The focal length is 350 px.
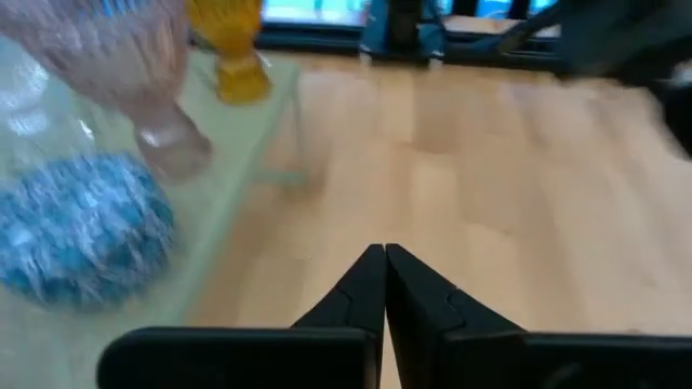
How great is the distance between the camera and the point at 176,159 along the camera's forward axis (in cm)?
18.9

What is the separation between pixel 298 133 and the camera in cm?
42.6

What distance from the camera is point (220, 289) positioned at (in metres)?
0.295

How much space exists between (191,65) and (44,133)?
0.111 metres

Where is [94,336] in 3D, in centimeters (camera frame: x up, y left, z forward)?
(-5.5, 10.0, 13.6)

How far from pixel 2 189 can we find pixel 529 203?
1.286 feet

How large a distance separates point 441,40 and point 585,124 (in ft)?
0.767

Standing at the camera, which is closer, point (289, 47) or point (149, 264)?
point (149, 264)

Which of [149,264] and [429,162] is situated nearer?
[149,264]

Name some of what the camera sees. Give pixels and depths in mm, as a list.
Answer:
- blue holder [75, 226]: 126 mm

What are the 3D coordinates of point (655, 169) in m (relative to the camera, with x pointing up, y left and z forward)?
(0.033, -0.351, 0.396)

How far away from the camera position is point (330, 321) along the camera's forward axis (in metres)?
0.060

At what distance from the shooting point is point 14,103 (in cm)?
17.5

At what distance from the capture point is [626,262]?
31.7cm

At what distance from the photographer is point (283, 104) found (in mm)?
250

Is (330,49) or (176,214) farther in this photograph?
(330,49)

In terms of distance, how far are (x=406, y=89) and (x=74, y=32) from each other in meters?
0.420

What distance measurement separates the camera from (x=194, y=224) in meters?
0.173
